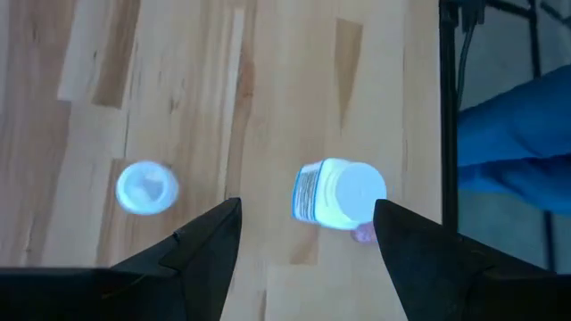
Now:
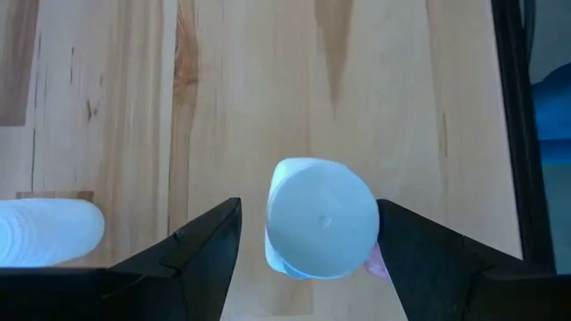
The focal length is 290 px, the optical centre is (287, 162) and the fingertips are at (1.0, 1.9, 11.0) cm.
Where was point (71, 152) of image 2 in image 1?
[156, 133]
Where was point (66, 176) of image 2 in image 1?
[151, 150]
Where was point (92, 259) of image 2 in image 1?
[167, 216]
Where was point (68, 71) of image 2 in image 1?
[157, 72]
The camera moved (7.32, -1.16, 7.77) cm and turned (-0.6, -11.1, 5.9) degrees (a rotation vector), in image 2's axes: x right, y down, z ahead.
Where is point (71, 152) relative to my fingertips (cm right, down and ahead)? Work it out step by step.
Same point in image 1: (156, 133)
Lens distortion: small
With the camera's turn undone = (156, 133) rotated by (0.6, 11.1, -5.9) degrees = (217, 142)
Disparity in x = 217 - 71 = 146 px
Pixels from centre = 217 - 287 = -70 px
Depth = (focal length × move right - pixels from centre × move ahead) / disparity = (290 × 7.32 - (-70) × 7.77) / 146 = (2122.8 - (-543.9)) / 146 = 2666.7 / 146 = 18.3 cm
Right of the camera ≈ -13.8 cm
Down from the camera ≈ -0.7 cm
From the fingertips = (right, down, depth) - fingertips = (-13.8, -0.7, 18.3) - (1.0, 1.9, 11.0) = (-14.8, -2.6, 7.3) cm
Between the fingers? no
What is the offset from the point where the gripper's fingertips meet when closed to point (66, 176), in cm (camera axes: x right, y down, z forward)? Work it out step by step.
Same point in image 1: (151, 150)
Lens distortion: small
With the camera's turn undone = (151, 150) rotated by (0.6, 11.1, -5.9) degrees = (214, 158)
Disparity in x = 214 - 66 = 148 px
Pixels from centre = 214 - 287 = -73 px
Depth = (focal length × move right - pixels from centre × move ahead) / disparity = (290 × 7.32 - (-73) × 7.77) / 148 = (2122.8 - (-567.21)) / 148 = 2690.01 / 148 = 18.2 cm
Right of the camera ≈ -14.1 cm
Down from the camera ≈ 0.8 cm
From the fingertips = (right, down, depth) - fingertips = (-14.1, 0.8, 18.2) - (1.0, 1.9, 11.0) = (-15.1, -1.1, 7.2) cm
Between the fingers? no
